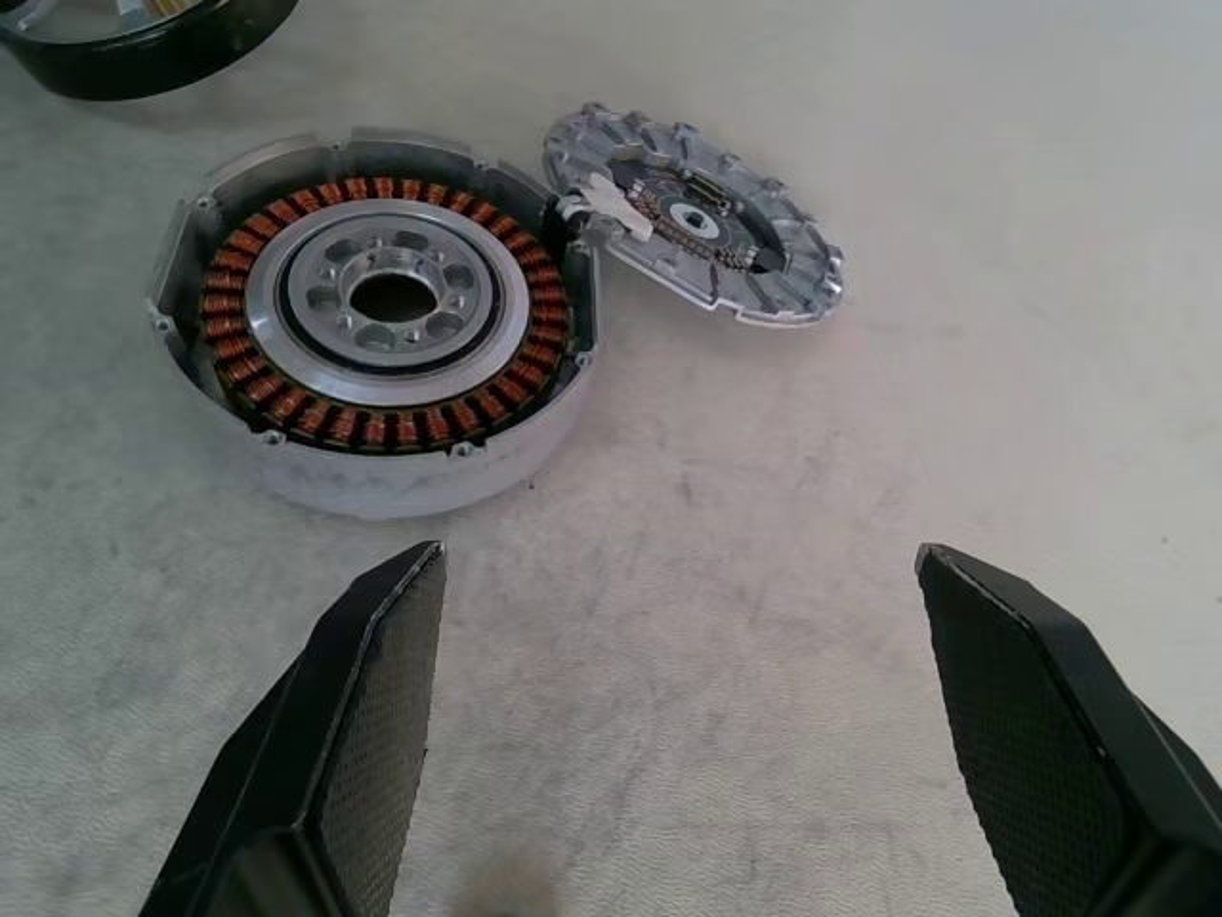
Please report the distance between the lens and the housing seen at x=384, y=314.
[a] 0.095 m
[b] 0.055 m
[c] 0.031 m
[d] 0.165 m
d

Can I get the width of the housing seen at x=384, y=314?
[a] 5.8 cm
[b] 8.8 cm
b

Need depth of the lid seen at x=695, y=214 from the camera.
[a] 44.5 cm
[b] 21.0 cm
b

